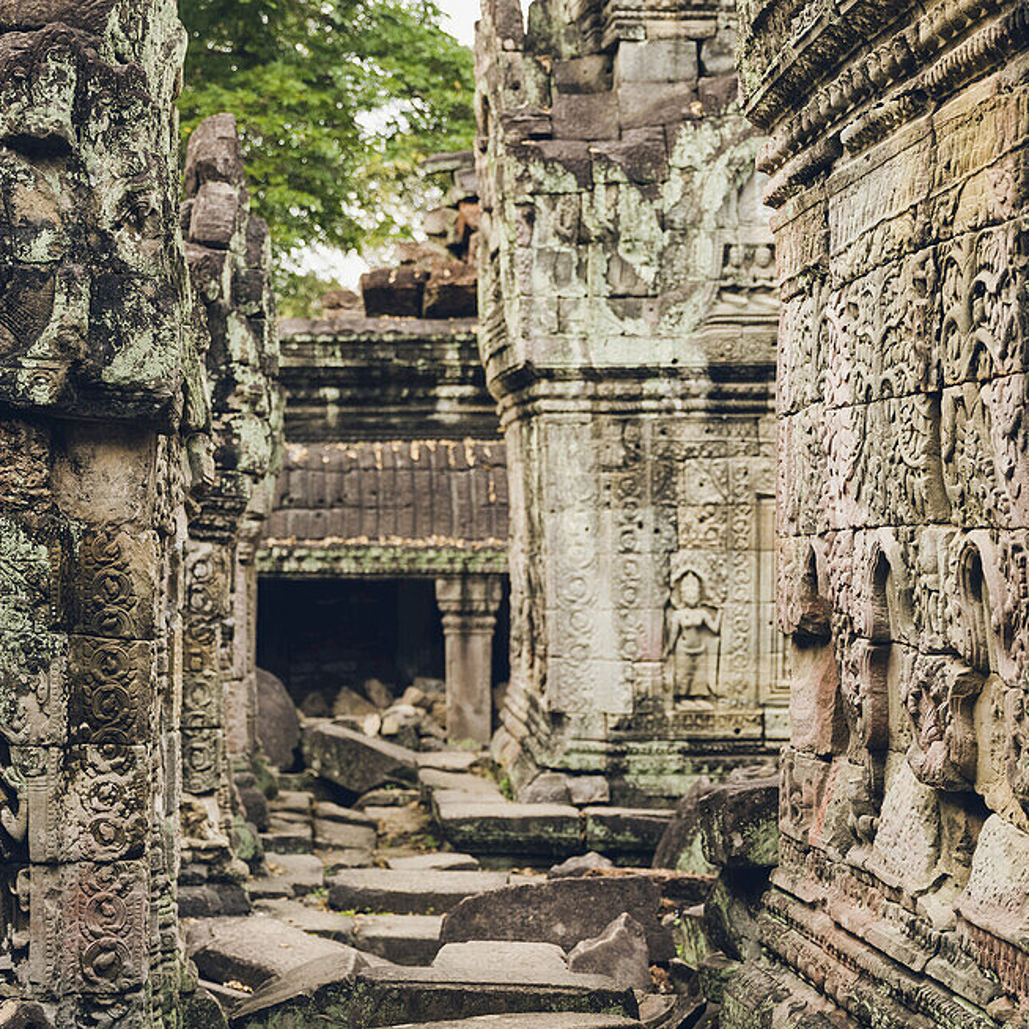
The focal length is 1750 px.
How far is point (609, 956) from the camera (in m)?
6.840
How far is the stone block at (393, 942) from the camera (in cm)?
756.2
